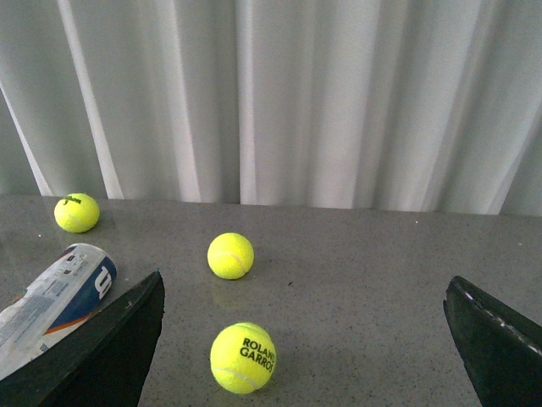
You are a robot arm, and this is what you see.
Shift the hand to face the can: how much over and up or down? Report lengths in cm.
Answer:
left 24.3 cm; down 20.5 cm
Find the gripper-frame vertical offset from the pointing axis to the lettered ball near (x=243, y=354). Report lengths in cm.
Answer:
down 20.5 cm
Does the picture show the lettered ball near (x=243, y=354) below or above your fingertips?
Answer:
below
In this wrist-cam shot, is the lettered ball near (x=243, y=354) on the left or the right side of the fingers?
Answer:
left
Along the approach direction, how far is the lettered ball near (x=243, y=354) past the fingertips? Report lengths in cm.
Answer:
approx. 12.7 cm
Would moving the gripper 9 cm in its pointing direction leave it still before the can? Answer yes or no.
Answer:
yes
